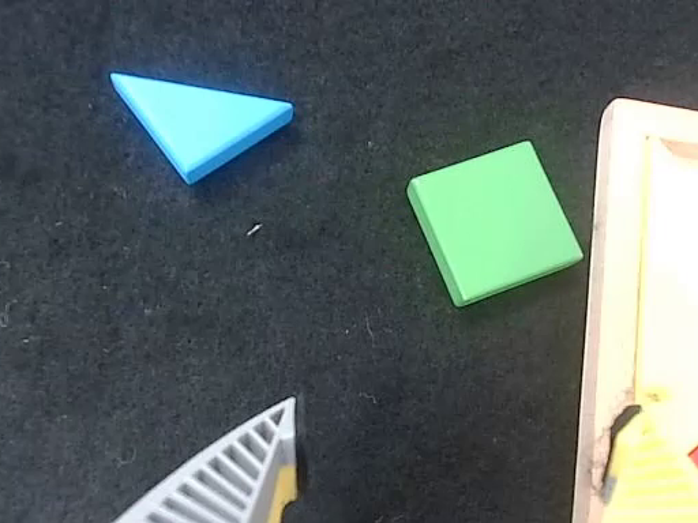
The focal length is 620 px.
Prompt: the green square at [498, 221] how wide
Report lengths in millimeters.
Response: I'd estimate 36 mm.

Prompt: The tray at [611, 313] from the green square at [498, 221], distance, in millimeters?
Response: Roughly 38 mm.

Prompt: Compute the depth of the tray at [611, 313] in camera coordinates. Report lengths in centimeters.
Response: The tray at [611, 313] sits about 16.1 cm away.

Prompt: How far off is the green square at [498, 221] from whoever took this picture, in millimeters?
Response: 161 mm.

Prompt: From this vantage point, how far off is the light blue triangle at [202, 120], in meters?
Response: Somewhere near 0.162 m.

